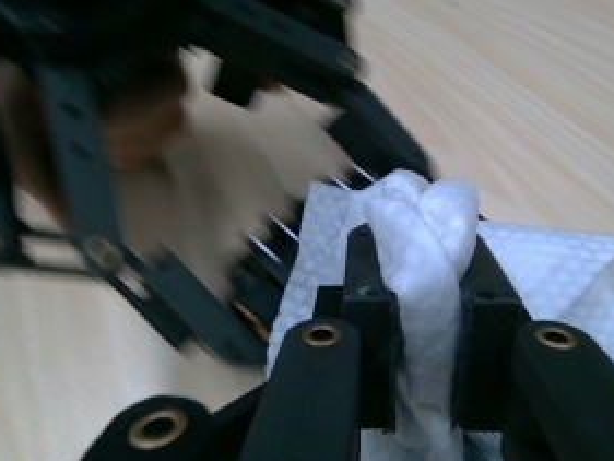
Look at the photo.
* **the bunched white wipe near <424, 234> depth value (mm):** 79
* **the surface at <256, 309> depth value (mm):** 112
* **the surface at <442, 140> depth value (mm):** 208
